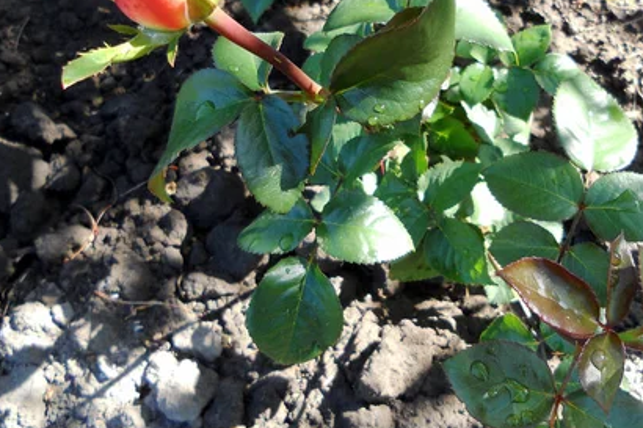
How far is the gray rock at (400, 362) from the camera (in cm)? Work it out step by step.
Opposite edges: (419, 326), (374, 402)
True size: about 4.4 cm
Size in pixels = sqrt((419 - 374)^2 + (402 - 326)^2) = 88 px
Focal length: about 930 px
Depth = focal length * true size / size in pixels = 930 * 4.4 / 88 = 46.5 cm
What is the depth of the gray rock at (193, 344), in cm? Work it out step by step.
Opposite edges: (170, 342), (223, 342)
True size: about 2.7 cm
Size in pixels = 223 - 170 = 53 px
Depth = focal length * true size / size in pixels = 930 * 2.7 / 53 = 47.4 cm
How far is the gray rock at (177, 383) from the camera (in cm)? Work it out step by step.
Opposite edges: (144, 374), (212, 397)
True size: about 3.6 cm
Size in pixels = sqrt((212 - 144)^2 + (397 - 374)^2) = 72 px
Depth = focal length * true size / size in pixels = 930 * 3.6 / 72 = 46.5 cm
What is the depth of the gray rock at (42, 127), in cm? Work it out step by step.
Opposite edges: (16, 106), (67, 142)
True size: about 3.7 cm
Size in pixels = sqrt((67 - 16)^2 + (142 - 106)^2) = 62 px
Depth = focal length * true size / size in pixels = 930 * 3.7 / 62 = 55.5 cm
